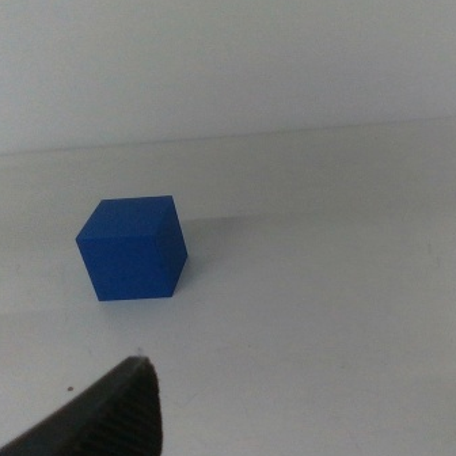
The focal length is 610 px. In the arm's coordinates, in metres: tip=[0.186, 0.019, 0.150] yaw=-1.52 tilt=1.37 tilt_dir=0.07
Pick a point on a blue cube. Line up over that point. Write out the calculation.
Blue cube: pixel (130, 238)
Spot straight below the gripper: below the image
Offset right in the image ≈ -0.132 m
Offset up in the image ≈ 0.245 m
Image right, in the arm's axes = (cos(yaw), sin(yaw)) = (cos(-1.52), sin(-1.52)) = (0.051, -0.999)
Image up, in the arm's axes = (-sin(yaw), cos(yaw)) = (0.999, 0.051)
Move = offset right × image right + offset up × image up = -0.132 × (0.051, -0.999) + 0.245 × (0.999, 0.051) = (0.238, 0.144) m
New position = tip + move = (0.186, 0.019) + (0.238, 0.144) = (0.424, 0.163) m
Length of the move = √(0.238² + 0.144²) = 0.278 m
Lined up before moving (within 0.02 m)? 0.278 ≥ 0.02, so no
